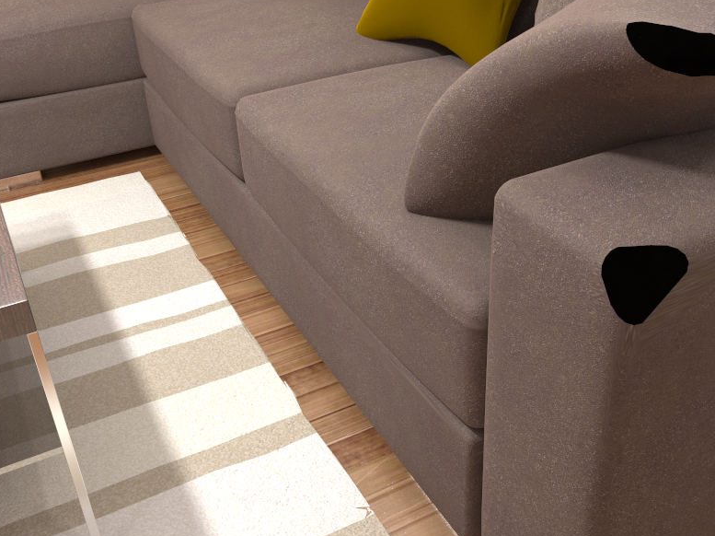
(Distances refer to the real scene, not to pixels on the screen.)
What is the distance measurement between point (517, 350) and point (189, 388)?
102 centimetres

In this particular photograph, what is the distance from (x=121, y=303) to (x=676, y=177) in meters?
1.58

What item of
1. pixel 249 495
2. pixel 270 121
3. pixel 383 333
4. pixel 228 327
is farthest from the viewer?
pixel 228 327

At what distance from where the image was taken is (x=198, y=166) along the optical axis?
2.40 meters

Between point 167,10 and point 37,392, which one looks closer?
point 37,392

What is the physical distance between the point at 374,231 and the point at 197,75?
3.19ft

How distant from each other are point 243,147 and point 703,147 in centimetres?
113

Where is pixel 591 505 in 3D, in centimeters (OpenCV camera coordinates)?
(29, 29, 101)

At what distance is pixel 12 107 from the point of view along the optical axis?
8.75 ft

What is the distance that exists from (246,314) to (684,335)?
1.37 meters

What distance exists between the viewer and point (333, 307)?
166 centimetres

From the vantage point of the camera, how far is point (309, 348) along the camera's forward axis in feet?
6.48

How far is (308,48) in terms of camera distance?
7.00 ft

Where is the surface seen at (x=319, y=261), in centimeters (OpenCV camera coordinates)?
(-7, -1, 163)

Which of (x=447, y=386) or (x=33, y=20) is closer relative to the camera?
(x=447, y=386)

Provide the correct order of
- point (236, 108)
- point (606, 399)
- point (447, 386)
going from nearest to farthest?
1. point (606, 399)
2. point (447, 386)
3. point (236, 108)

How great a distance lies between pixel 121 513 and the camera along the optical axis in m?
1.57

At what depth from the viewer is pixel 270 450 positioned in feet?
5.55

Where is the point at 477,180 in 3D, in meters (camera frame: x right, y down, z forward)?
(0.18, -0.13, 1.24)

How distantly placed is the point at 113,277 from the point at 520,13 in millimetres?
1303

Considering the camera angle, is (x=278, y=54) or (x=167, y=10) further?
(x=167, y=10)

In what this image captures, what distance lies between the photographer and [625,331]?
34.0 inches

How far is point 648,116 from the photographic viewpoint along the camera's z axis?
1015mm
